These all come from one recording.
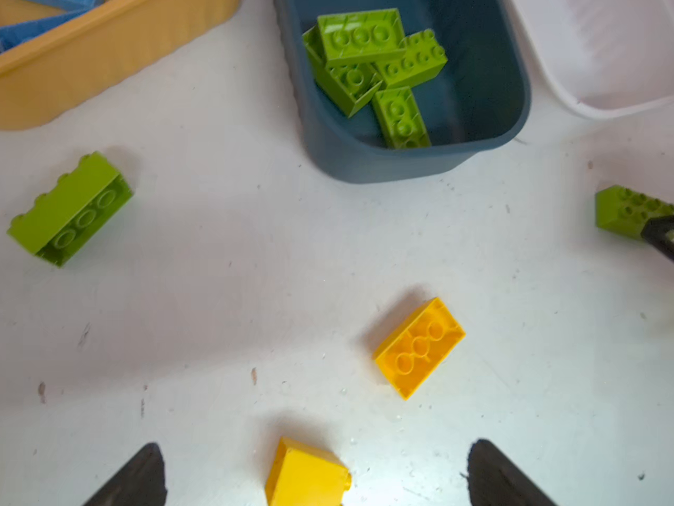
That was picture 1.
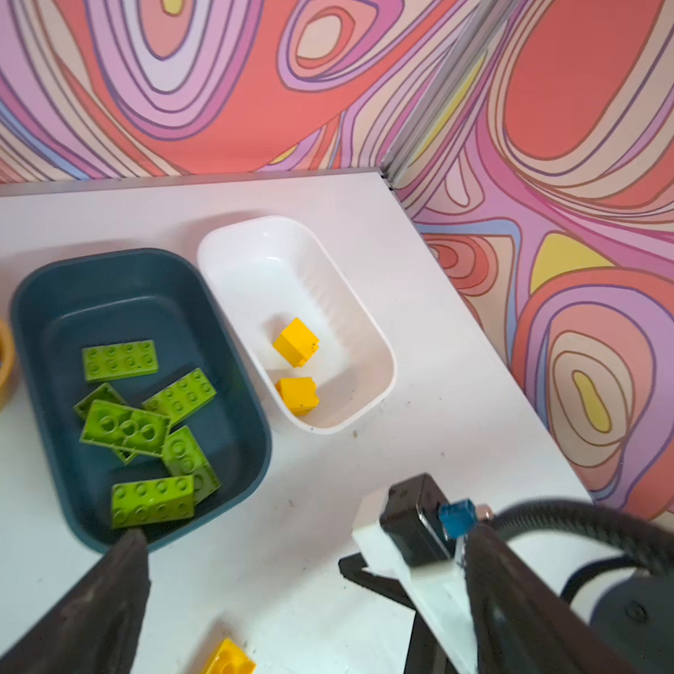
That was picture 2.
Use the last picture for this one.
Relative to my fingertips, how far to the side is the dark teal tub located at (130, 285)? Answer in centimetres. Left: 17.6 cm.
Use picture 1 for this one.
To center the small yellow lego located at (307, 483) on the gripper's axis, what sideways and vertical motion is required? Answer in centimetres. Left: 0.1 cm, down: 10.2 cm.
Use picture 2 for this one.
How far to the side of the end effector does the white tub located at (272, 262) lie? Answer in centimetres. Left: 3.4 cm.
